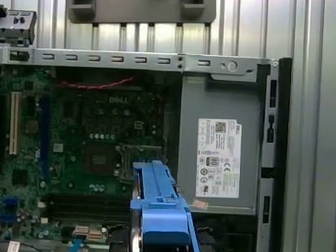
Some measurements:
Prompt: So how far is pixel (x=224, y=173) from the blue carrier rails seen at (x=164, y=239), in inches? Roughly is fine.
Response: 9 inches

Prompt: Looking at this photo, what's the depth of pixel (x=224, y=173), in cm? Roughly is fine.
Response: 36 centimeters

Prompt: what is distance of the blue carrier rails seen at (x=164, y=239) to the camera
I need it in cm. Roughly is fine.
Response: 13 centimeters

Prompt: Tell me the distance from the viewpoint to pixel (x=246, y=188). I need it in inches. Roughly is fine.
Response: 14 inches

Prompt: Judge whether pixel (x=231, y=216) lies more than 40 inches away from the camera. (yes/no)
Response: no

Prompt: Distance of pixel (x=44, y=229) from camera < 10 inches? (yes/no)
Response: no

